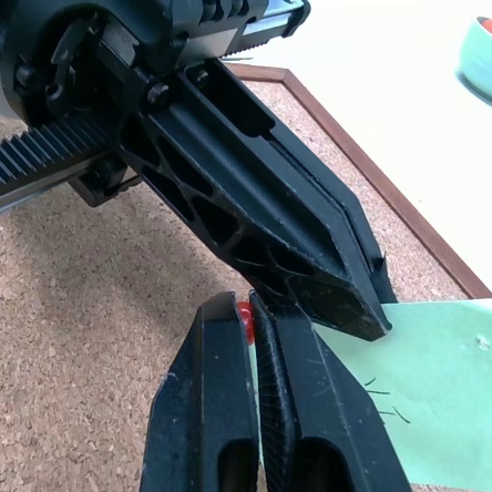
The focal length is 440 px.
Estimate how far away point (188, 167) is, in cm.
10.4
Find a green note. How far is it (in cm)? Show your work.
Location: (438, 399)
Edges: (437, 303), (437, 485)
Size in pixels = 485 − 303 = 182 px
Physical size ≈ 4.2 cm
Distance = focal length × physical size ÷ size in pixels = 440 × 4.2 ÷ 182 = 10.2 cm
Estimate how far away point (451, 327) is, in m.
0.096
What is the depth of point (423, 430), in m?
0.099
